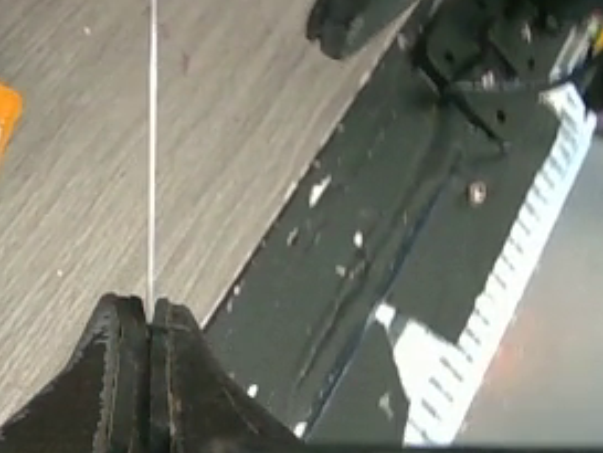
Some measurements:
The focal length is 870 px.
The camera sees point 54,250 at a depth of 30 cm.
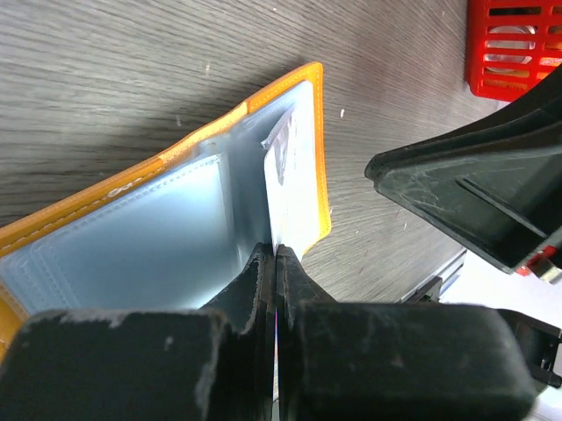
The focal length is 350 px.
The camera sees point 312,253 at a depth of 22 cm.
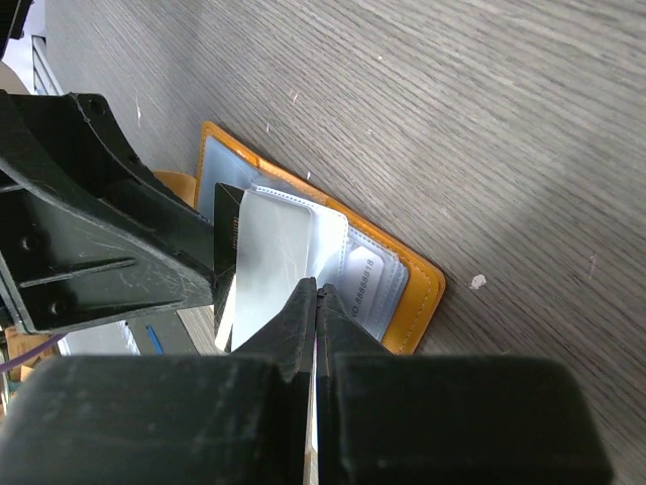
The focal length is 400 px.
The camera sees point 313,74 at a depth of 15 cm.
